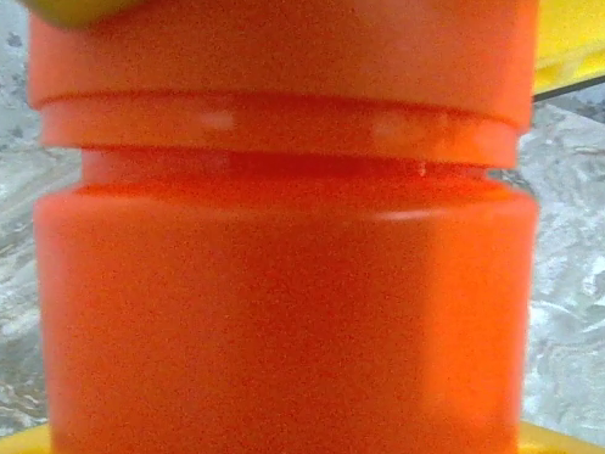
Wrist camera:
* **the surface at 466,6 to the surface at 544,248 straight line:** 38.3 cm
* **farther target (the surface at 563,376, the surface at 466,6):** the surface at 563,376
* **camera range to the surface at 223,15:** 4.1 cm
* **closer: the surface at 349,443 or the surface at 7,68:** the surface at 349,443
